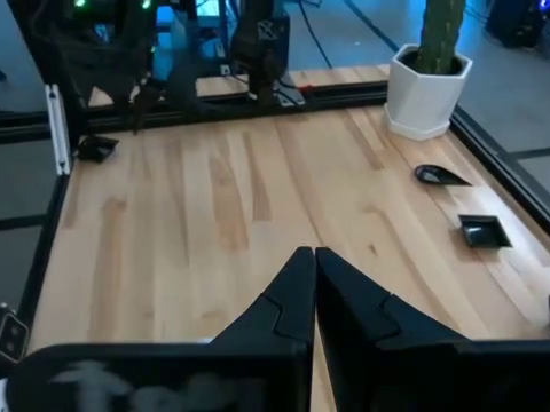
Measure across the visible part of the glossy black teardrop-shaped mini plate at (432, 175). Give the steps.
Real span: about 7.8 cm
Opposite edges: (414, 172), (461, 177)
Apparent span = sqrt((461 - 414)^2 + (177 - 172)^2) = 47 px
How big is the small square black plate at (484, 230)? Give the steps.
Real span: about 6.3 cm
Opposite edges: (462, 231), (504, 231)
Apparent span = 504 - 462 = 42 px
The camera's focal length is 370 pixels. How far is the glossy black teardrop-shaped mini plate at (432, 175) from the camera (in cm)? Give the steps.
Depth = focal length * real span / apparent span = 370 * 7.8 / 47 = 61.4 cm
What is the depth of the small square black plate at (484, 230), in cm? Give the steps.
Depth = focal length * real span / apparent span = 370 * 6.3 / 42 = 55.5 cm
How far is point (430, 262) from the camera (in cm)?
52.6
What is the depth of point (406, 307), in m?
0.070
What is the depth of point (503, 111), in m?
2.530
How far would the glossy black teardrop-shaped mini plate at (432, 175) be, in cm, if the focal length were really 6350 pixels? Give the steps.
Depth = focal length * real span / apparent span = 6350 * 7.8 / 47 = 1053.8 cm
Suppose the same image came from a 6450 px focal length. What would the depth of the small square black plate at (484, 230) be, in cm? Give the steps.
Depth = focal length * real span / apparent span = 6450 * 6.3 / 42 = 967.5 cm
